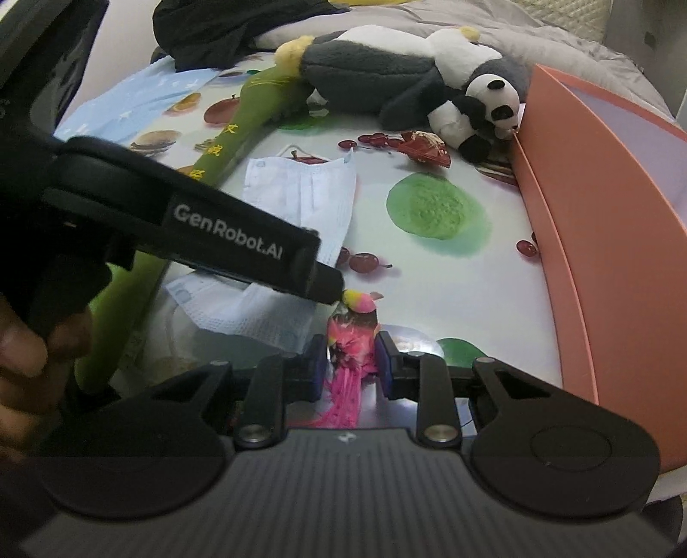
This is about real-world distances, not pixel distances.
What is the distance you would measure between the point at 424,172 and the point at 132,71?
1.479 meters

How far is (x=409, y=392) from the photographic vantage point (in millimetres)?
98

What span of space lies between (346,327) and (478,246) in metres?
0.140

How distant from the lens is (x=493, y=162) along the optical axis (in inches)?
12.35

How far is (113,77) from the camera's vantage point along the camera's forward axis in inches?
35.64

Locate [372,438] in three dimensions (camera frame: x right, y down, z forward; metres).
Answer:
(0.005, 0.034, 0.055)

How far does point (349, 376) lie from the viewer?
13.1 centimetres

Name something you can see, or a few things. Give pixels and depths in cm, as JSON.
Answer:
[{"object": "orange box", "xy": [601, 215], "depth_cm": 14.3}, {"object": "pink fluffy toy", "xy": [353, 344], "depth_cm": 13.9}]

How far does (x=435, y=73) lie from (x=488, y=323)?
0.288 m

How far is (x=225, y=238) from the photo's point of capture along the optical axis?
3.40 inches

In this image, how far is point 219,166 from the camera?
268 millimetres

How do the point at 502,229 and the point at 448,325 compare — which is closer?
the point at 448,325

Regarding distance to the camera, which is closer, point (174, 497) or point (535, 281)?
point (174, 497)

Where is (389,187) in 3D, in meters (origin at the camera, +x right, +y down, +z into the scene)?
(0.036, -0.069, 0.277)

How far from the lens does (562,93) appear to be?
0.608 ft

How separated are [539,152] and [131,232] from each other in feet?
0.978

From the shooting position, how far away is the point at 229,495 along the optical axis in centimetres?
3.9

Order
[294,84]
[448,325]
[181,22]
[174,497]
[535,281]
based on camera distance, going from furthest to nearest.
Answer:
[181,22]
[294,84]
[535,281]
[448,325]
[174,497]
